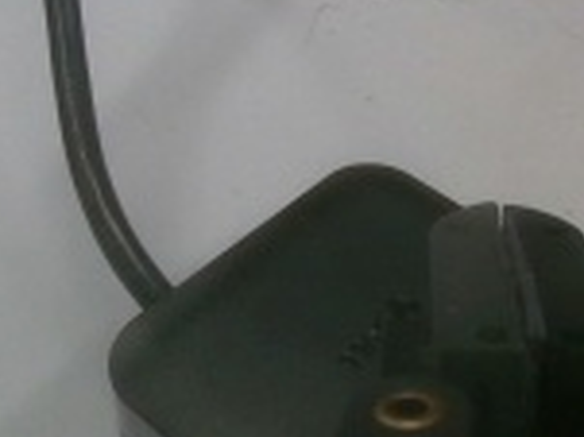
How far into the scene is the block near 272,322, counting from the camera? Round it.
roughly 11 cm
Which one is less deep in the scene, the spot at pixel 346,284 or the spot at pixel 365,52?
the spot at pixel 346,284
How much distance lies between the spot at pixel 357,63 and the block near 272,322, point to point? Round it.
roughly 15 cm
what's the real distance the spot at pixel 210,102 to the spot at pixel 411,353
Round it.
roughly 16 cm
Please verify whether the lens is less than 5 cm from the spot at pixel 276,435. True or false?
false
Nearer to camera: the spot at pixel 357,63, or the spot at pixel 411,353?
the spot at pixel 411,353
